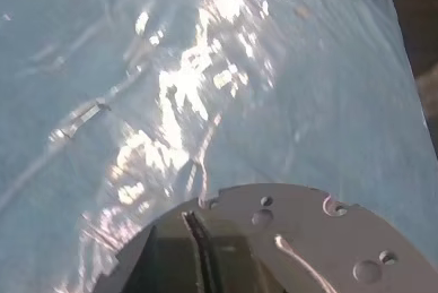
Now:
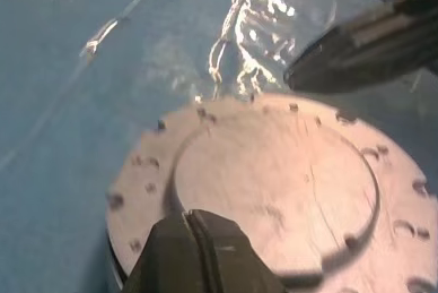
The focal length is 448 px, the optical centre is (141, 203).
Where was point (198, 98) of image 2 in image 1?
hidden
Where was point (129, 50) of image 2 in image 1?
[104, 145]
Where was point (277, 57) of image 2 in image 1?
hidden
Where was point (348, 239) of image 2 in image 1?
out of view
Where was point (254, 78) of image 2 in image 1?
hidden
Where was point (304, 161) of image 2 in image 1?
out of view
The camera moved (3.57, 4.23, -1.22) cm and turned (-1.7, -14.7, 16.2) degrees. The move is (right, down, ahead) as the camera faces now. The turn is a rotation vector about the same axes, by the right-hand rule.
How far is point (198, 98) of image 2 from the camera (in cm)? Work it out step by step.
Same point in image 1: hidden, so can't triangulate
Depth by eye ≈ 21.3 cm
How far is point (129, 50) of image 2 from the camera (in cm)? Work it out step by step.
Same point in image 1: (104, 145)
Lens distortion: small
With the camera's turn undone = (104, 145) rotated by (1.7, 14.7, -16.2) degrees = (201, 128)
Disparity in y = 128 − 50 = 78 px
Pixels from centre = 128 − 203 = -75 px
Depth = (focal length × move down − pixels from centre × move ahead) / disparity = (448 × 4.23 − (-75) × (-1.22)) / 78 = (1895.04 − 91.5) / 78 = 1803.54 / 78 = 23.1 cm
